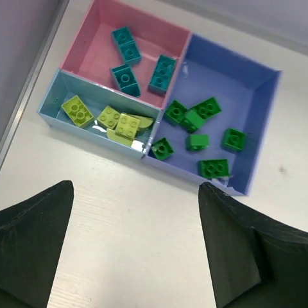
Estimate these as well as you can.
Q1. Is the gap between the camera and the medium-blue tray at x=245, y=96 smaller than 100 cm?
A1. Yes.

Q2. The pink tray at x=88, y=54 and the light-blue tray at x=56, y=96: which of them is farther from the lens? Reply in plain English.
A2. In terms of distance to the camera, between the pink tray at x=88, y=54 and the light-blue tray at x=56, y=96 the larger belongs to the pink tray.

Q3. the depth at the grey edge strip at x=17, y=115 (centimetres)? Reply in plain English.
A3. From the viewpoint of this photo, the grey edge strip at x=17, y=115 is 41.8 cm away.

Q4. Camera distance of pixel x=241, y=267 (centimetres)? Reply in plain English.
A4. Measured from the camera, pixel x=241, y=267 is 8.4 cm away.

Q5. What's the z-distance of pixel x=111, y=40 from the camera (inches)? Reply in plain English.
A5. The depth of pixel x=111, y=40 is 18.2 in.

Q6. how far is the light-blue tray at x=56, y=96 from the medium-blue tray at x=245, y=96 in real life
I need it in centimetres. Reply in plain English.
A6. The actual distance between the medium-blue tray at x=245, y=96 and the light-blue tray at x=56, y=96 is close to 34.6 cm.

